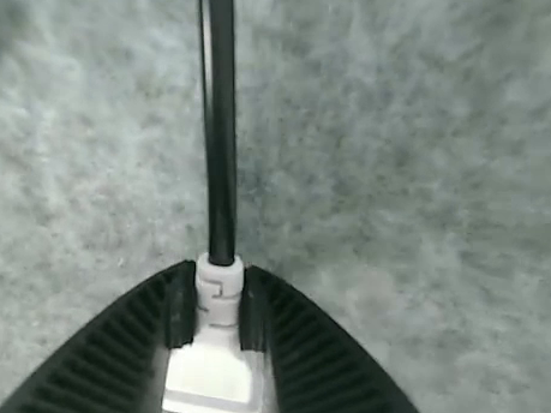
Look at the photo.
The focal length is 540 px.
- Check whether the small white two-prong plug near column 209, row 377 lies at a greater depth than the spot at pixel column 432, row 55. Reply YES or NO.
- YES
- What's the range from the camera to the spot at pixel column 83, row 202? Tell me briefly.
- Maybe 0.122 m.
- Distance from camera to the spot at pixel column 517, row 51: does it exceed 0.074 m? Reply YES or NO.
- YES
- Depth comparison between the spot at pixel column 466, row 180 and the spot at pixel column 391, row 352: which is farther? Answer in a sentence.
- The spot at pixel column 391, row 352, it's more distant.
